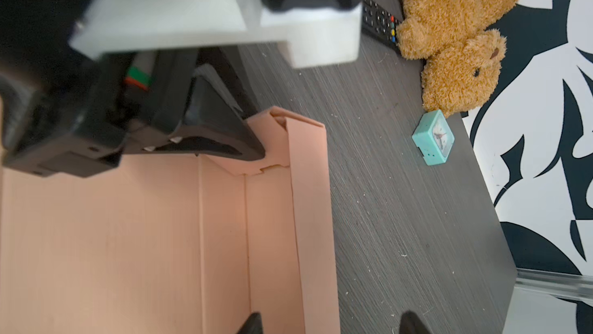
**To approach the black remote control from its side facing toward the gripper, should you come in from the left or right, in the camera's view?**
left

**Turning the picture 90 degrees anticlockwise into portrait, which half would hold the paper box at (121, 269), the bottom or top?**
bottom

